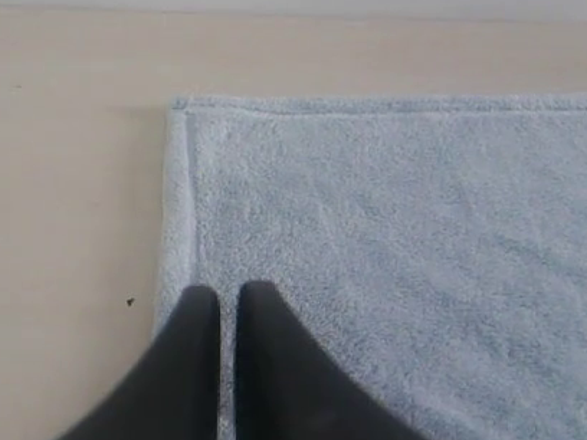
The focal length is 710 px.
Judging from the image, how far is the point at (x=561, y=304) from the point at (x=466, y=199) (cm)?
9.1
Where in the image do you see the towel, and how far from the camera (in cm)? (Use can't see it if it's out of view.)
(x=445, y=255), 40.1cm
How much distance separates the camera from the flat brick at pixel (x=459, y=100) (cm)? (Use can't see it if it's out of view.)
can't see it
